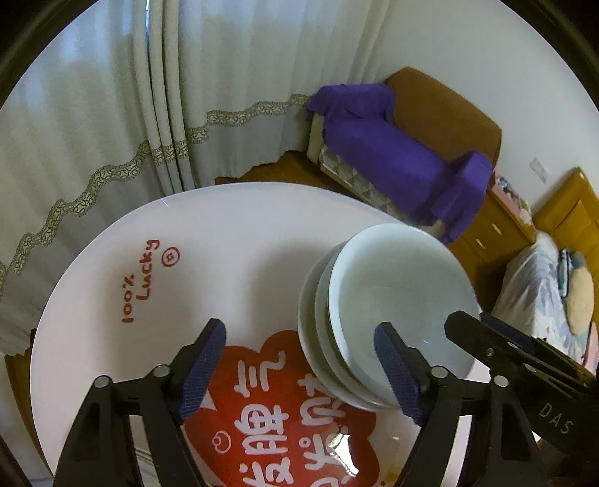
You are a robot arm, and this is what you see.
<question>Say which is nearer to the lens: pixel (345, 80) or pixel (268, 55). Tell me briefly.</question>
<answer>Between pixel (345, 80) and pixel (268, 55), the one that comes first in depth is pixel (268, 55).</answer>
<question>Say which is nearer to the lens: pixel (309, 370) or pixel (468, 172). Tell me briefly.</question>
<answer>Between pixel (309, 370) and pixel (468, 172), the one that comes first in depth is pixel (309, 370).</answer>
<question>Say which is nearer to the lens: pixel (147, 176) or pixel (445, 184). Tell me briefly.</question>
<answer>Between pixel (147, 176) and pixel (445, 184), the one that comes first in depth is pixel (147, 176).</answer>
